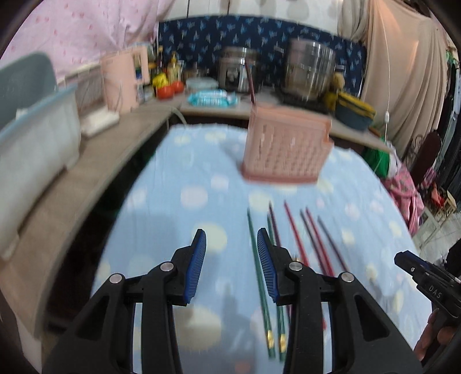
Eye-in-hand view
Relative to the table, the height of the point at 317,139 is eleven centimetres.
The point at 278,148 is eight centimetres above the table.
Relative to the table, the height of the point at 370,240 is zero centimetres.
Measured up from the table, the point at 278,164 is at four centimetres.
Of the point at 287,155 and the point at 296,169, the point at 287,155 is higher.
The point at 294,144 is nine centimetres above the table.
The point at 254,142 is eight centimetres above the table.
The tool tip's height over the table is twelve centimetres.
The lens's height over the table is twenty-four centimetres.
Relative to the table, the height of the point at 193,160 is zero centimetres.
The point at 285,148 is eight centimetres above the table.
